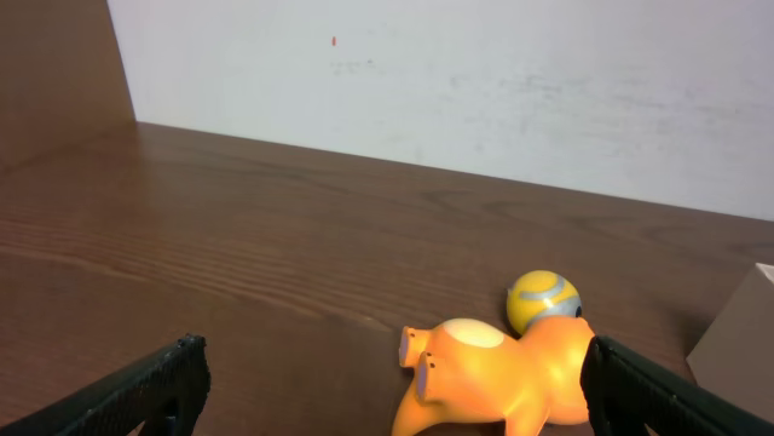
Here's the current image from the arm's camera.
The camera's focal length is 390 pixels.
[request] Suppose a haze effect is added that grows stronger toward the bottom of the picture; which of the yellow ball or the orange toy animal looks hazier?
[reply] The orange toy animal.
[request] Would a small rightward shift of the gripper, as seen by the wrist camera, take it toward or away from the orange toy animal?
[reply] Toward.
